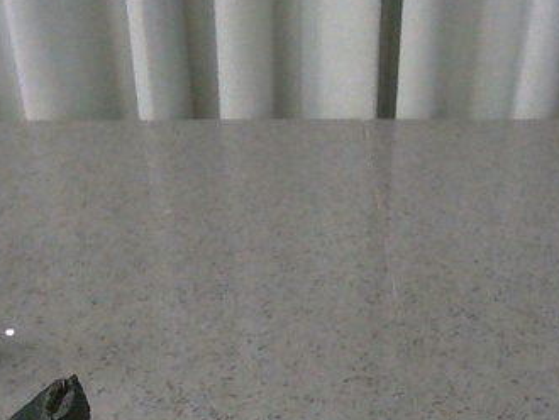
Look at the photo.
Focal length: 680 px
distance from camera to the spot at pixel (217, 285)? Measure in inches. 16.1 inches
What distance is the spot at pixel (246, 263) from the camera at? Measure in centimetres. 43.2 centimetres
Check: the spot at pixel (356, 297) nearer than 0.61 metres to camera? yes
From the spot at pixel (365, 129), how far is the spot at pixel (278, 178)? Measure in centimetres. 13.6 centimetres
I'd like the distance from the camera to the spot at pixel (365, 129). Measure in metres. 0.645 metres
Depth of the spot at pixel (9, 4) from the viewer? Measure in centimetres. 64.0 centimetres
